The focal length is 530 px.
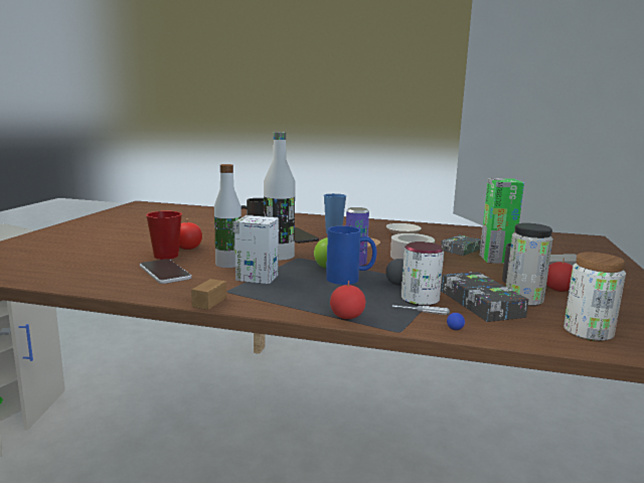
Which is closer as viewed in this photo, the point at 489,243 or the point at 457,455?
the point at 489,243

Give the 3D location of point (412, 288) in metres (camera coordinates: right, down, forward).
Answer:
(0.171, 0.089, 0.996)

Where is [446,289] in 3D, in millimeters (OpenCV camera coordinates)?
(252, 97, 1064)

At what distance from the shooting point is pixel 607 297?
2.767ft

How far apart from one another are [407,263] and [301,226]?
0.66 meters

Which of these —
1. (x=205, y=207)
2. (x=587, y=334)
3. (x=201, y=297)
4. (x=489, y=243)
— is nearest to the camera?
(x=587, y=334)

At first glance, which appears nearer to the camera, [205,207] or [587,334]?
[587,334]

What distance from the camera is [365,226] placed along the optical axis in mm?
1211

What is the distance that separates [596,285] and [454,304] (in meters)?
0.26

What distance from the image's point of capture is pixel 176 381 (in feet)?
7.78

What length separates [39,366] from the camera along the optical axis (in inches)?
81.32

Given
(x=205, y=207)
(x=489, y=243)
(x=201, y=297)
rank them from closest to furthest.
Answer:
1. (x=201, y=297)
2. (x=489, y=243)
3. (x=205, y=207)

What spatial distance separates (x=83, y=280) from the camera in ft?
3.59

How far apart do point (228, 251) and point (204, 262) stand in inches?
3.32

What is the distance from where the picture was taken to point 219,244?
3.905 ft

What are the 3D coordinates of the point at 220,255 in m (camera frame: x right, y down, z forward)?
(-0.230, 0.031, 1.196)

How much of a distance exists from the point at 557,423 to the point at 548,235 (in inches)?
58.23

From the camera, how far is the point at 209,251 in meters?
1.33

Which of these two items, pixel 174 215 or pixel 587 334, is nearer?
pixel 587 334

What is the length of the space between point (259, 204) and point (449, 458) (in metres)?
1.20

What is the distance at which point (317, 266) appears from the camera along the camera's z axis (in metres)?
1.23

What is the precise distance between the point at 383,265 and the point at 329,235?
0.21 m

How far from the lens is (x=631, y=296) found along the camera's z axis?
1.09m
